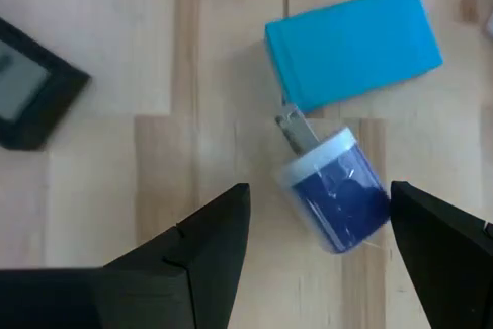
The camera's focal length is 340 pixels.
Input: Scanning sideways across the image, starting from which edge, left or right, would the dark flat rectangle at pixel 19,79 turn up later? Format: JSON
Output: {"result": "right"}
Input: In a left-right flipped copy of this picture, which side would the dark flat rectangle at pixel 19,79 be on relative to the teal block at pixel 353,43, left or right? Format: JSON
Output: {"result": "right"}
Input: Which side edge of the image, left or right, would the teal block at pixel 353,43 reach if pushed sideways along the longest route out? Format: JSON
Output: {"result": "left"}
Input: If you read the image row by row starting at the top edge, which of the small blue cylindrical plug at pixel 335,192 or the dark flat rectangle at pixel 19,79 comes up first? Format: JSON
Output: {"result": "the dark flat rectangle"}
